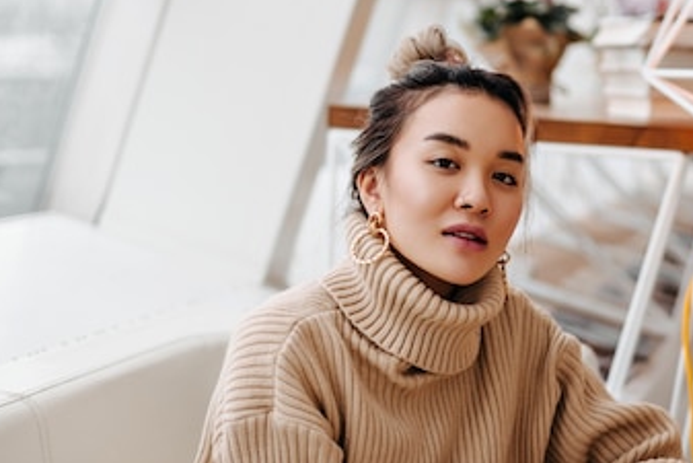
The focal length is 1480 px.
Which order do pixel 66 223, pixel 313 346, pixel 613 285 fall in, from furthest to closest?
1. pixel 613 285
2. pixel 66 223
3. pixel 313 346

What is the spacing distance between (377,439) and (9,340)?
32.2 inches

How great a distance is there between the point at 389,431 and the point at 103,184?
1575 millimetres

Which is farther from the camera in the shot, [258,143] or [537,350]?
[258,143]

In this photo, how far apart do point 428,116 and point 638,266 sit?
130 inches

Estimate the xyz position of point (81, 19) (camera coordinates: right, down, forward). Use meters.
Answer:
(-0.52, -0.41, 2.93)

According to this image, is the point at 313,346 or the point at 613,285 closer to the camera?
the point at 313,346

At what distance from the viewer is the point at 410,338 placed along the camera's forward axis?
1540 mm

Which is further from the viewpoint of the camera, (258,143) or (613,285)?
(613,285)

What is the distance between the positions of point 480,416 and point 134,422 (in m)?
0.49

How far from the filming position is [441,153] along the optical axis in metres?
1.59

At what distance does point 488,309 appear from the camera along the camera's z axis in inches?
62.0

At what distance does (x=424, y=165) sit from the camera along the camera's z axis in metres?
1.60

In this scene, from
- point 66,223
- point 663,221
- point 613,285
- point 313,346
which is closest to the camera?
point 313,346

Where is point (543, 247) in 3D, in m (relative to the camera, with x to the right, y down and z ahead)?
(0.60, 0.05, 4.45)

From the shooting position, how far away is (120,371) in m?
1.91

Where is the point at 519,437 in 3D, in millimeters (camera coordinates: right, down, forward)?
(202, 240, 1716)

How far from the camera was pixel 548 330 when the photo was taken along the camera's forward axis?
1743 millimetres

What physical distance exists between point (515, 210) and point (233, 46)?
1.43 meters

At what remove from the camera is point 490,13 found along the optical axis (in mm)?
3398

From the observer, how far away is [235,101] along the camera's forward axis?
2.96 m

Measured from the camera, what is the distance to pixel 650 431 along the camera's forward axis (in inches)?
65.9

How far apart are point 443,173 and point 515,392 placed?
0.89 feet
